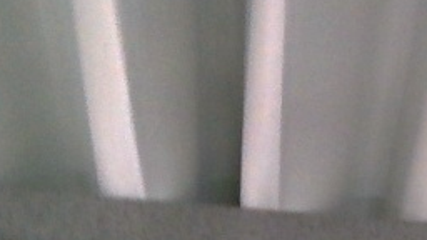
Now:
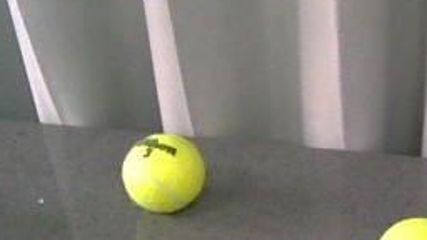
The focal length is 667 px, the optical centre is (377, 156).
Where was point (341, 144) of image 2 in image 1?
[140, 192]
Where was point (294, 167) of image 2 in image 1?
[79, 227]
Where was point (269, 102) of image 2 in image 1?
[50, 136]
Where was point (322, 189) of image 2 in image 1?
out of view
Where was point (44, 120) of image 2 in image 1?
out of view
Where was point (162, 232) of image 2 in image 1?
out of view
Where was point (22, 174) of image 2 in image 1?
out of view
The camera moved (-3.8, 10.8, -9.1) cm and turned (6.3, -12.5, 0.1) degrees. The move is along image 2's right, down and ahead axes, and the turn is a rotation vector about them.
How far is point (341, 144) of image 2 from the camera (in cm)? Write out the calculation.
Match in image 1: (140, 192)
Lens distortion: small
Without the rotation = (140, 192) rotated by (-6.3, 12.5, -0.1) degrees = (293, 263)
Parallax in y = 263 - 144 = 119 px
Pixels from centre = 263 - 156 = 107 px
Depth = (focal length * move down - pixels from centre * move ahead) / parallax = (667 * 10.8 - 107 * (-9.1)) / 119 = (7203.6 - (-973.7)) / 119 = 8177.3 / 119 = 68.7 cm
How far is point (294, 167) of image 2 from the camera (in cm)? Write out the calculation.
Match in image 1: (79, 227)
Lens distortion: small
Without the rotation = (79, 227) rotated by (-6.3, 12.5, -0.1) degrees = (237, 295)
Parallax in y = 295 - 167 = 128 px
Pixels from centre = 295 - 156 = 139 px
Depth = (focal length * move down - pixels from centre * move ahead) / parallax = (667 * 10.8 - 139 * (-9.1)) / 128 = (7203.6 - (-1264.9)) / 128 = 8468.5 / 128 = 66.2 cm
